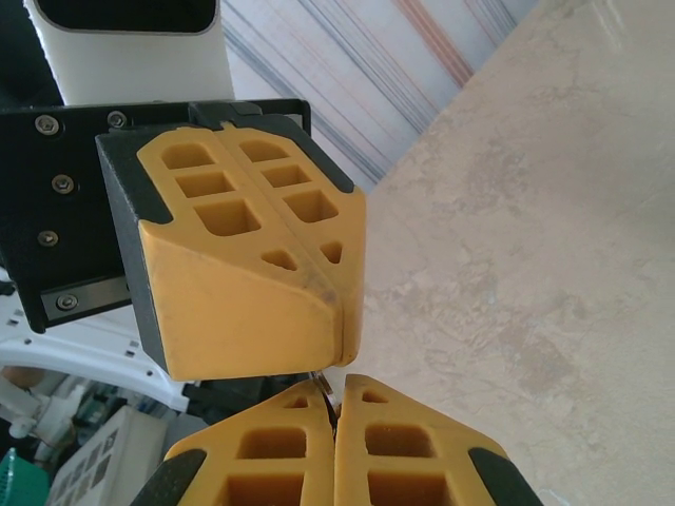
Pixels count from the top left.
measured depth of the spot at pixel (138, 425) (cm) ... 70.1
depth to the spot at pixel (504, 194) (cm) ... 46.0
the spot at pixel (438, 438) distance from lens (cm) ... 6.7
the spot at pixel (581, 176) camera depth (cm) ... 39.8
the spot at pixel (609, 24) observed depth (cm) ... 48.9
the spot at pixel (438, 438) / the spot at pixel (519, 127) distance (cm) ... 51.8
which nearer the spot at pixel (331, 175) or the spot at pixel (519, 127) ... spot at pixel (331, 175)
